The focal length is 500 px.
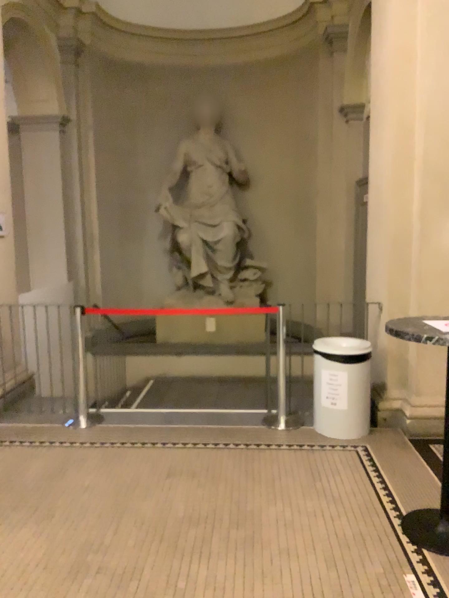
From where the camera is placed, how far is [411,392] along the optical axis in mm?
4027

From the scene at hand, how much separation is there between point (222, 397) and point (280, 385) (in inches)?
32.3

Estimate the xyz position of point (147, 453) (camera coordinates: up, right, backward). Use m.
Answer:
(-1.17, -0.56, -3.67)

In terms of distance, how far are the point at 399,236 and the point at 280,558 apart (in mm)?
2622

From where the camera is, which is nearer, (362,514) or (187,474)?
(362,514)

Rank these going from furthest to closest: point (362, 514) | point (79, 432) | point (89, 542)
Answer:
point (79, 432) > point (362, 514) > point (89, 542)

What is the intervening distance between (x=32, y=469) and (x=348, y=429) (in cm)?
231

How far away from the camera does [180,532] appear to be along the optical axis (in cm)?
268

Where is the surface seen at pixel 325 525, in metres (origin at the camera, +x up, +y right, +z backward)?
(-1.27, 0.55, -2.73)

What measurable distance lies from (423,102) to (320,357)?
206 cm

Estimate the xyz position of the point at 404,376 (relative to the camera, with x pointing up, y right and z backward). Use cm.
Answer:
(-68, 148, -410)

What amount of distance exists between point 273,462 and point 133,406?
1597 mm

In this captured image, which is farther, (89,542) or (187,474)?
(187,474)

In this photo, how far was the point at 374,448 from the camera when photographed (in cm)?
369

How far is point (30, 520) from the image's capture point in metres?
2.80

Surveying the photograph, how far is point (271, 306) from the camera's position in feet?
14.1

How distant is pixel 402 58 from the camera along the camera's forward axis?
3.88 metres

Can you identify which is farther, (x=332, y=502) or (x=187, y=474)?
(x=187, y=474)

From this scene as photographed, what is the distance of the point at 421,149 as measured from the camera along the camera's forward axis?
3.78 metres

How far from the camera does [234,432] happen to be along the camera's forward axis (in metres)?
3.99

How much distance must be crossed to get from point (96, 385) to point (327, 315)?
2312 millimetres

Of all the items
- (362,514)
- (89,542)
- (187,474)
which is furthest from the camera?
(187,474)

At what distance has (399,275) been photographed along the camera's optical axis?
161 inches
